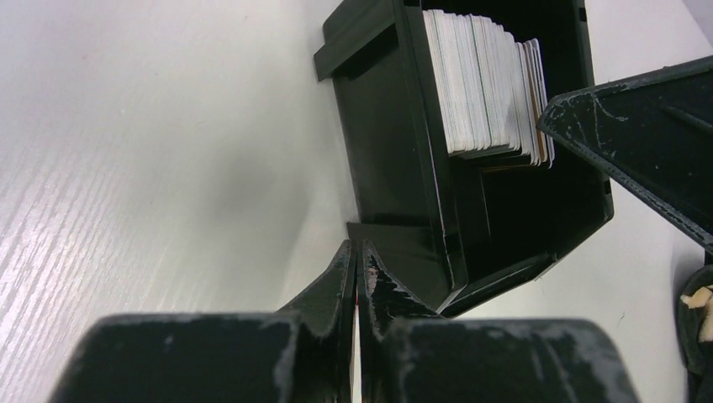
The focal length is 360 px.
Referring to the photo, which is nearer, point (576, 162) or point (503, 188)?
point (576, 162)

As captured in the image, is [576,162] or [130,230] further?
[576,162]

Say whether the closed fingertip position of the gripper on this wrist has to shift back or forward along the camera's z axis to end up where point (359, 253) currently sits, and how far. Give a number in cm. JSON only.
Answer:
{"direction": "back", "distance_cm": 2.0}

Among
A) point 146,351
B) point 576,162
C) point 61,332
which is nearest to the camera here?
point 146,351

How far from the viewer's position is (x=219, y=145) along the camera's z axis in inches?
6.62

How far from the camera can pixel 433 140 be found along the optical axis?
12.8 cm

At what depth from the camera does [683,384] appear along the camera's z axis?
40.6 centimetres

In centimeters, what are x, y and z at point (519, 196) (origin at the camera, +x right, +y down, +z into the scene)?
(9.9, -0.4, 22.7)

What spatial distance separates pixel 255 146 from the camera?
17.6cm

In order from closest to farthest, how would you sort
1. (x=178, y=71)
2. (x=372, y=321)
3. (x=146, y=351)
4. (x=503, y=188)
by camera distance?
1. (x=146, y=351)
2. (x=372, y=321)
3. (x=178, y=71)
4. (x=503, y=188)

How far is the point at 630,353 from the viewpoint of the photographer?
1.150ft

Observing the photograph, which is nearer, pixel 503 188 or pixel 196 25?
pixel 196 25

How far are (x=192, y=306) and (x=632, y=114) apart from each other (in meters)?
0.181

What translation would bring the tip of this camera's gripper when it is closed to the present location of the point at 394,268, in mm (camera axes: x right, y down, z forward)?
(17, 11, 17)

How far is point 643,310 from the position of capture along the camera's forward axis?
14.40 inches

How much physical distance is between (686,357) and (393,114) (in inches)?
18.95

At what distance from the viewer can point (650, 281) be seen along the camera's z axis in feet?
1.228

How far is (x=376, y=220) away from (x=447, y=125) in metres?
0.064

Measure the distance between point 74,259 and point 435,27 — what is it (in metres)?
0.166

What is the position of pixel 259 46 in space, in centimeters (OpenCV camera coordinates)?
(-5.1, -7.7, 17.8)

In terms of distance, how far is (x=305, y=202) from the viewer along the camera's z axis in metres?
0.188

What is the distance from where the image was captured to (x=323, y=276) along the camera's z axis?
10.1 cm

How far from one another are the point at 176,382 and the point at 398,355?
0.018 meters

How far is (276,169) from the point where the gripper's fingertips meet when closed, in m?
0.063

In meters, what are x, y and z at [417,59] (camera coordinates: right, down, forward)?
(0.019, -0.050, 0.126)

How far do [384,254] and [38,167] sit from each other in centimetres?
14.3

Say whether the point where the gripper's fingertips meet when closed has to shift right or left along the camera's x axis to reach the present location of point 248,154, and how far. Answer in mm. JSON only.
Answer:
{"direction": "left", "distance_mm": 53}
